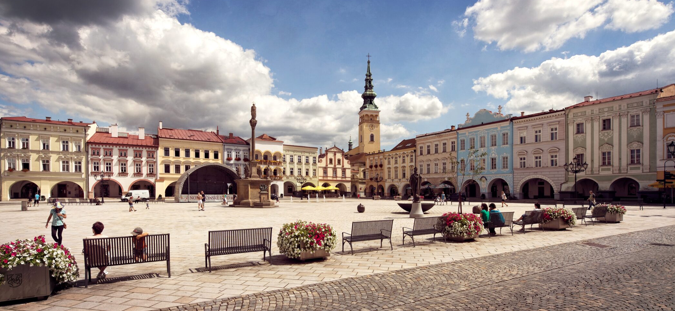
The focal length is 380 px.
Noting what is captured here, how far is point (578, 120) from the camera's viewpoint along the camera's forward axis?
41.0m

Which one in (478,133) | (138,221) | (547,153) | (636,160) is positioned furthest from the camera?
(478,133)

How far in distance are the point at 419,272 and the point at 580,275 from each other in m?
3.25

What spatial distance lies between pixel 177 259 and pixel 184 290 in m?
3.04

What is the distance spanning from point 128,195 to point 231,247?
40461 mm

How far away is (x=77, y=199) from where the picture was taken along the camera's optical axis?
4107 cm

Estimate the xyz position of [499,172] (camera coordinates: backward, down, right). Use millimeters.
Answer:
(-48484, 2164, 20251)

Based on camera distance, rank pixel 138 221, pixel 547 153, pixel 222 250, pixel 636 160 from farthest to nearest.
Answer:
pixel 547 153
pixel 636 160
pixel 138 221
pixel 222 250

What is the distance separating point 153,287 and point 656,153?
43.0 meters

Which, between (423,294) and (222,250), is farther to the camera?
(222,250)

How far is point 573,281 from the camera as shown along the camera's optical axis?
7.46 metres

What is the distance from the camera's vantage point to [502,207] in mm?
31273

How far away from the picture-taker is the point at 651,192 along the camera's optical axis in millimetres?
34785

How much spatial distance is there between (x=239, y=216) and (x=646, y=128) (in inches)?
1476

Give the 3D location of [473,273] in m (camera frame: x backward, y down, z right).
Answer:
(-8.16, 2.50, 2.86)

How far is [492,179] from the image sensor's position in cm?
4935

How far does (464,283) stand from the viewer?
24.1 ft

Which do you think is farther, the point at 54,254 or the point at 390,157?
the point at 390,157

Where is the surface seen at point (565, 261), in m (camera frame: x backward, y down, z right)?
(-9.45, 2.57, 5.56)

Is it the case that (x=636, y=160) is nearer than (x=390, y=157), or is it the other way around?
(x=636, y=160)

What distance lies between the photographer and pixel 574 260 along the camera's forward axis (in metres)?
9.48

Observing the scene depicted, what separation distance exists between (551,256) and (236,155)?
2142 inches

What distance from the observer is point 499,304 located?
6.04 m
